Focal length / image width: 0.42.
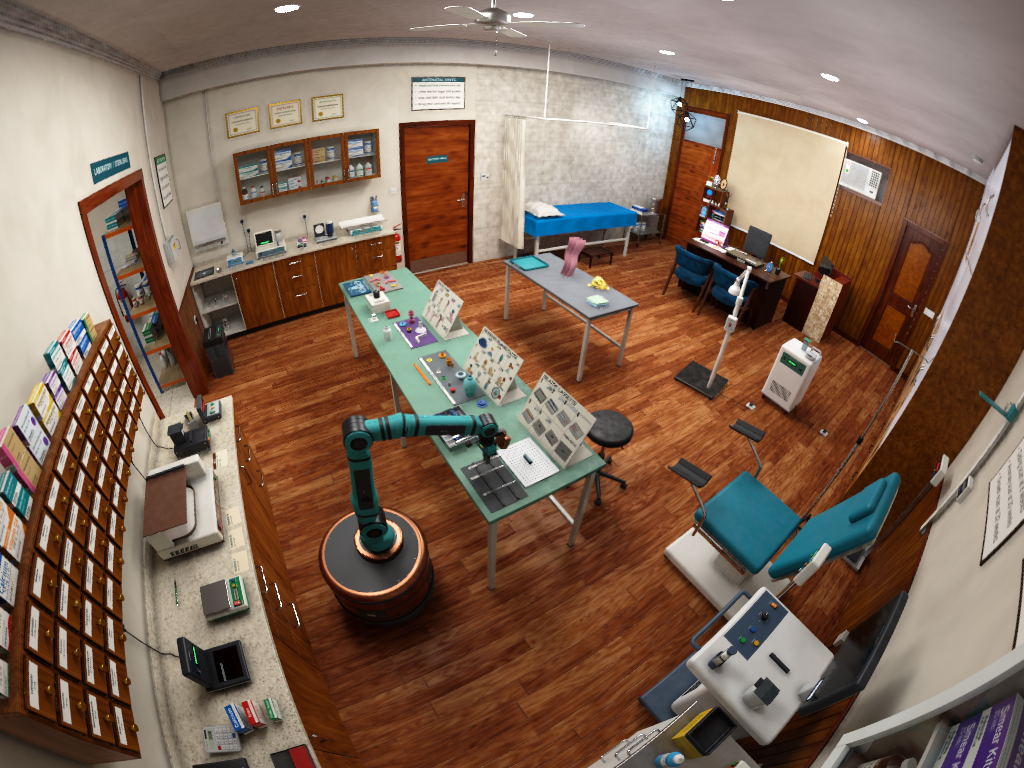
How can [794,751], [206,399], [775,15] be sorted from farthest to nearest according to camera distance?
1. [206,399]
2. [775,15]
3. [794,751]

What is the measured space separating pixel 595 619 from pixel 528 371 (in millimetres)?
2415

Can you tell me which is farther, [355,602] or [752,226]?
[752,226]

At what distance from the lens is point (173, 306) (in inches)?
114.31

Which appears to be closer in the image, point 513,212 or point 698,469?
point 698,469

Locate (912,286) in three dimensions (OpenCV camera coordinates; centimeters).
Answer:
(569.7, -138.7, 403.6)

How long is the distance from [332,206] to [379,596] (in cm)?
450.5

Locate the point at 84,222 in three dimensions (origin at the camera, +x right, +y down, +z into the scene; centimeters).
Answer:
(-217.6, -82.2, 126.4)

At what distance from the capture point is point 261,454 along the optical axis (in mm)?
2997

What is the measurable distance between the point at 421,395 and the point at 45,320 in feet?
6.580

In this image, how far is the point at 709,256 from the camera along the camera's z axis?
5.318 meters

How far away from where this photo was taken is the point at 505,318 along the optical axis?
15.706ft

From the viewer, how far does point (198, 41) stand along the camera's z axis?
6.236 feet

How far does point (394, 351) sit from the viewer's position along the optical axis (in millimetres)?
2768

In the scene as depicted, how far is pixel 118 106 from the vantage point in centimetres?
158.0

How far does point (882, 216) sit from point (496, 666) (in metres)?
6.935

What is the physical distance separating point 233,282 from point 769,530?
209.47 inches

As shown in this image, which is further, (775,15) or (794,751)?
(775,15)

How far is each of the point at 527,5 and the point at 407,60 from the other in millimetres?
2212

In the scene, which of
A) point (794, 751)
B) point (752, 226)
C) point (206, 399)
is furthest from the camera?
point (752, 226)

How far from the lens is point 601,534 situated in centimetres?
265.6

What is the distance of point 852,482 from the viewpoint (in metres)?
2.796

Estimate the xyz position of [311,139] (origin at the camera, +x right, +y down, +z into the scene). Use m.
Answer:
(-2.179, -2.657, 3.745)
